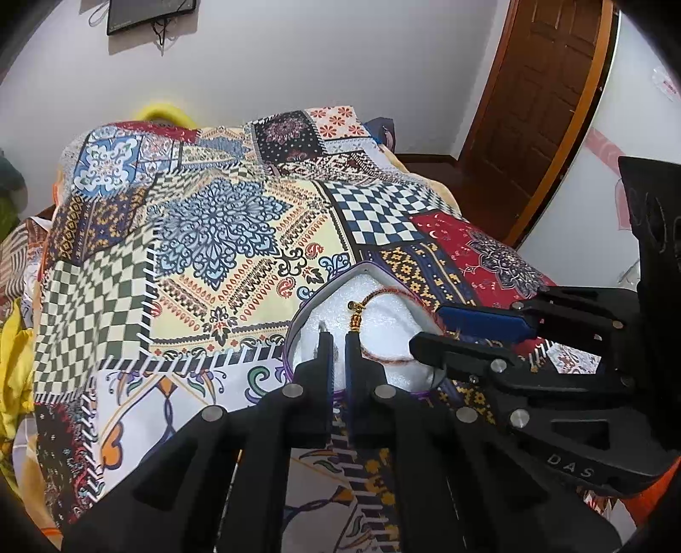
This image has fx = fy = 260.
How much extra distance from the camera does the point at (310, 81) have compared with the point at (292, 218) (m)? Answer in JSON. Answer: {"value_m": 0.81}
Please report the distance between the lens and the point at (478, 164). Report lengths in m. Answer in JSON. Answer: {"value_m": 1.68}
how far away is the point at (366, 122) from the camera in this shot
Report lengths in m. Answer in JSON. Answer: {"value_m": 1.26}
What distance separates the point at (292, 218) from the point at (390, 83) (m)? Answer in JSON. Answer: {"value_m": 1.48}
Checking: how far is the point at (481, 205) from my camera right now (m)? Answer in JSON. Answer: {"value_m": 1.62}
In terms of distance from the camera, by what margin does the point at (390, 83) exceed the point at (241, 419) (m)? Answer in JSON. Answer: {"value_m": 1.14}
